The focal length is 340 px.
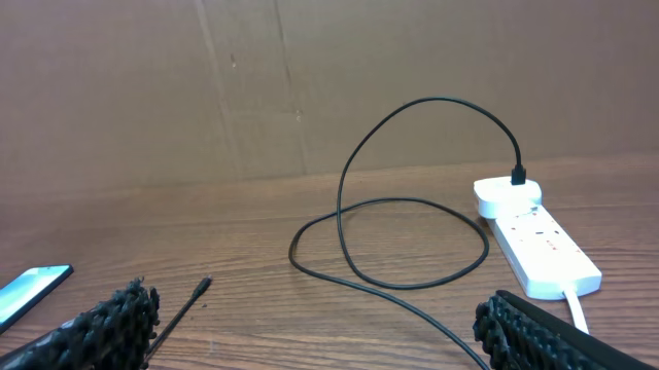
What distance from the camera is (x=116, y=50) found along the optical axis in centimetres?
62.7

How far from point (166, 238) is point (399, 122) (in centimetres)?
43.2

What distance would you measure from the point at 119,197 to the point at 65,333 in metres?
0.750

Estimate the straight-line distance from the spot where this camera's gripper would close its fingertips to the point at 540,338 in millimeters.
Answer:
52

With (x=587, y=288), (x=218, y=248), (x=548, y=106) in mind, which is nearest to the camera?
(x=587, y=288)

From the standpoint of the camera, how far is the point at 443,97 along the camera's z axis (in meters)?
0.555

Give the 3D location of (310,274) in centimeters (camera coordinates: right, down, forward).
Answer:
(-1.9, 10.7, 38.9)

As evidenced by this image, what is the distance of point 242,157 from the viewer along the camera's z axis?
67.6cm

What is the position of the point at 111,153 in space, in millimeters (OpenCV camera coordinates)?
(-469, -66, 724)

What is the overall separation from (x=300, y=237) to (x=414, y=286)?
0.580 feet

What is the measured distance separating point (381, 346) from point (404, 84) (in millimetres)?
421

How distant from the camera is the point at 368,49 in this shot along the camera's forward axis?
54.9 centimetres

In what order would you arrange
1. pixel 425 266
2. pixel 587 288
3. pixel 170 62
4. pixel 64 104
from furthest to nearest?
pixel 64 104
pixel 170 62
pixel 425 266
pixel 587 288

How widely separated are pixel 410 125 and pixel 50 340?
22.81 inches

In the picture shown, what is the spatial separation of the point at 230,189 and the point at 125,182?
0.283 metres

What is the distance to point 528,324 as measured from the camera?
0.077m

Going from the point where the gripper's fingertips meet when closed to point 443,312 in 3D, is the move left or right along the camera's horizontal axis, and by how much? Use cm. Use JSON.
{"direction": "right", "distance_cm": 11.0}

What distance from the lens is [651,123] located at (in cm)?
52.2

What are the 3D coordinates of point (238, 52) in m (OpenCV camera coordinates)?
(-0.157, -0.233, 0.592)

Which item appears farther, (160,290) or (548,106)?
(548,106)

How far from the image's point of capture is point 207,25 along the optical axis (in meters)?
0.581

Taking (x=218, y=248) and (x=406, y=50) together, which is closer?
(x=218, y=248)

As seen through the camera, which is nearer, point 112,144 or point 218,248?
point 218,248

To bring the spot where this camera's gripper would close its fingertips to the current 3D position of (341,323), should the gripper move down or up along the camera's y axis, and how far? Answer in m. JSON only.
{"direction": "down", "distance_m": 0.099}

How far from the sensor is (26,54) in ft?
2.179

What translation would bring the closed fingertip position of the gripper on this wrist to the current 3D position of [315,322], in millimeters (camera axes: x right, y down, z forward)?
(-10, 101, 230)

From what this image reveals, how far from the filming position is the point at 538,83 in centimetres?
52.5
